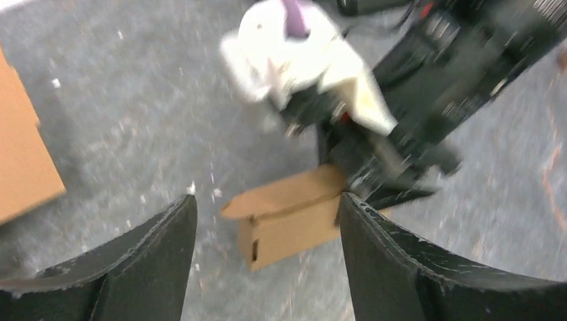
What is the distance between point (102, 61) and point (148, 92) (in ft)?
0.241

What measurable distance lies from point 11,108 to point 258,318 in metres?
0.263

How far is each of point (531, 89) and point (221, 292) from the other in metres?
0.468

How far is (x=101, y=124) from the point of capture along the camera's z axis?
0.368 m

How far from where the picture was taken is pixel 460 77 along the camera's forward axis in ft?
0.561

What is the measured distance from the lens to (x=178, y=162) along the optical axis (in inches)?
14.10

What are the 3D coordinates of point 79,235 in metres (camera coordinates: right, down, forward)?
(-0.179, 0.066, 0.309)

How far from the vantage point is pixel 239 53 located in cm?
14.9

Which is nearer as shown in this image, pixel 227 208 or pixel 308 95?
pixel 308 95

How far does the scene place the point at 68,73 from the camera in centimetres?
39.5

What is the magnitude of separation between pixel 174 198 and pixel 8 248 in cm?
14.2

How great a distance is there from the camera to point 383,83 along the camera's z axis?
0.621 ft

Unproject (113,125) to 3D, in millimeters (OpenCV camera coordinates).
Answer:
(-178, -37, 370)

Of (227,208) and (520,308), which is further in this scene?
(227,208)

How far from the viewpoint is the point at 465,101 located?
6.99 inches

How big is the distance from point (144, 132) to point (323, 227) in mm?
217

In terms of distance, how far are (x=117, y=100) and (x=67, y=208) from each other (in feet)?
0.423

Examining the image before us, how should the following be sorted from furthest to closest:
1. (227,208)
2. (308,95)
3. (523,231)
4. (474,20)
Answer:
(523,231)
(227,208)
(474,20)
(308,95)

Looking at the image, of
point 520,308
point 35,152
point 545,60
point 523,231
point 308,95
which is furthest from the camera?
point 545,60

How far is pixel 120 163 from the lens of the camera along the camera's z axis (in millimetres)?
349

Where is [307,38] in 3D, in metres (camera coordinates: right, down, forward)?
(0.008, -0.039, 0.116)

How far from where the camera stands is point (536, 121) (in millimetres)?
454

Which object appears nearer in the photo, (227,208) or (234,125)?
(227,208)
